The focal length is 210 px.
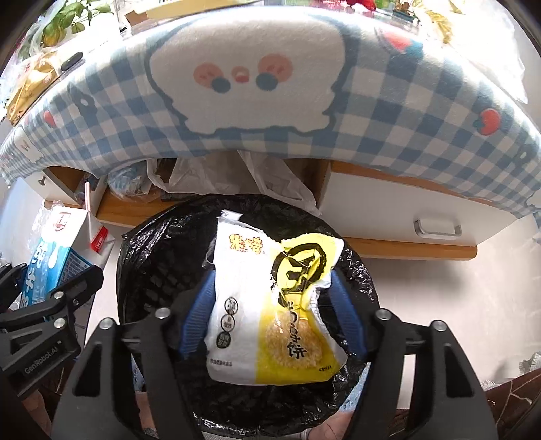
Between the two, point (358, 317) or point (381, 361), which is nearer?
point (381, 361)

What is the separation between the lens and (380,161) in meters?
0.13

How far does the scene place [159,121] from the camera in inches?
4.41

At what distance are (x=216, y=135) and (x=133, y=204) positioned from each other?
34.8 centimetres

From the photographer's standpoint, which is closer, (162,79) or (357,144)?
(162,79)

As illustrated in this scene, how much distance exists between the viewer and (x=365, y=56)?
6.4cm

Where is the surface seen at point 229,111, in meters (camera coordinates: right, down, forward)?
(-0.027, -0.062, 0.106)

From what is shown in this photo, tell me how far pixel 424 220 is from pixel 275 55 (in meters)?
0.29

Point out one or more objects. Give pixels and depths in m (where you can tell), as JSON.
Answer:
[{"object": "carton", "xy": [57, 257]}, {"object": "black bin bag", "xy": [151, 271], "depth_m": 0.216}, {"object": "metal handle", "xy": [438, 235], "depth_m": 0.247}]

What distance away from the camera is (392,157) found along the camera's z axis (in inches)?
4.71

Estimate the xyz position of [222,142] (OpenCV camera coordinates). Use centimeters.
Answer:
(-3.6, -5.3, 13.1)

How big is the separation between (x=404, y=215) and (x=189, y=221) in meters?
0.28

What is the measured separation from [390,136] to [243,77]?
0.290 ft

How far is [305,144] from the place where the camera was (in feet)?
0.41

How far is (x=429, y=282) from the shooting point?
446 mm

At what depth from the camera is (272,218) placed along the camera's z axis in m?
0.25

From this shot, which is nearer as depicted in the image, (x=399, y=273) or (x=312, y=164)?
(x=312, y=164)

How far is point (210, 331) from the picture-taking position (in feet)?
0.28
